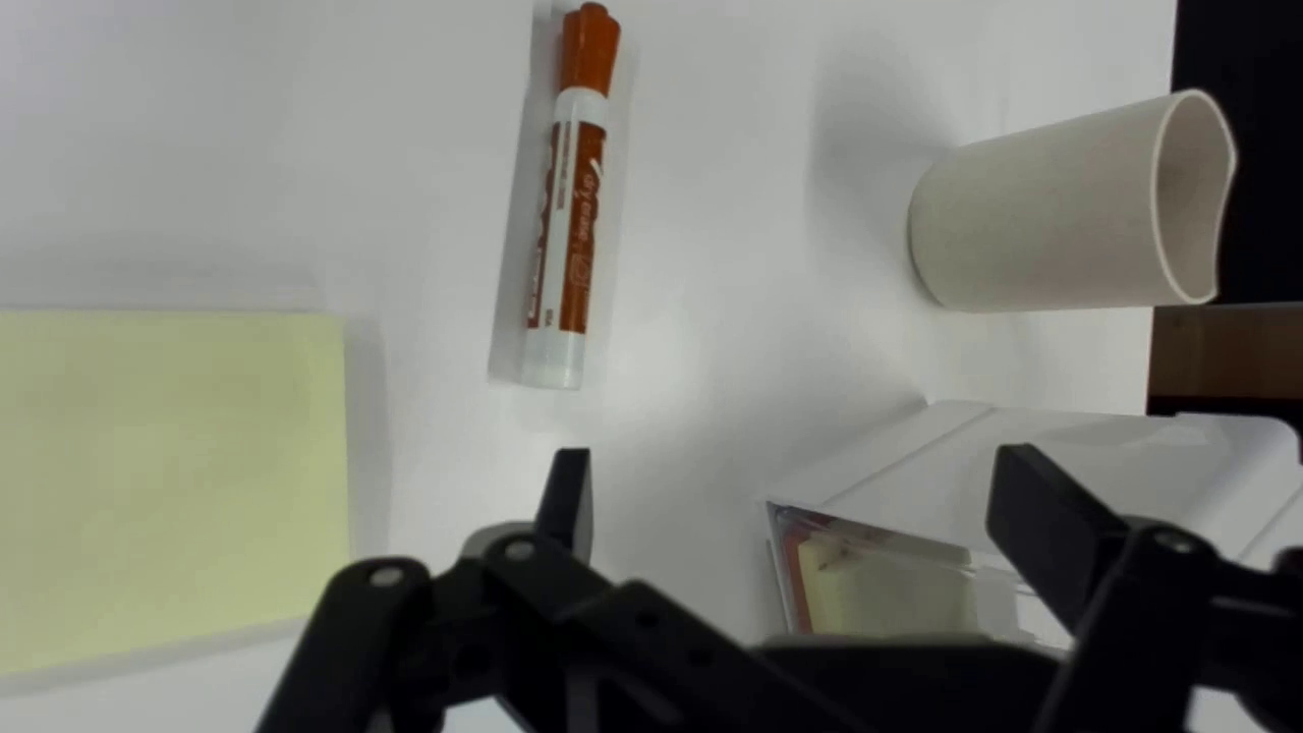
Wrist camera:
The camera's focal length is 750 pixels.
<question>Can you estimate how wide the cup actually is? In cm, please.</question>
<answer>7.4 centimetres</answer>
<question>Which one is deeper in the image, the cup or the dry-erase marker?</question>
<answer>The cup</answer>
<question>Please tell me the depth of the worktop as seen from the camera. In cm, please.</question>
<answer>28.2 centimetres</answer>
